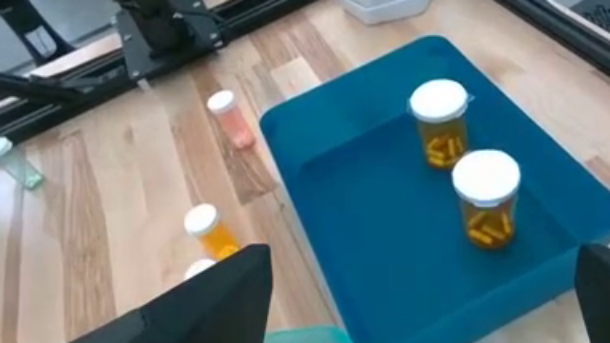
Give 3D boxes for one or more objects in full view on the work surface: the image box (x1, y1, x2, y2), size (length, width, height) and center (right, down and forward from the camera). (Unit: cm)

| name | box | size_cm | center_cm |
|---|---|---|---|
| small orange bottle | [451, 149, 520, 248] | [4.4, 3.8, 7.3] | [13.4, 2.8, 36.8] |

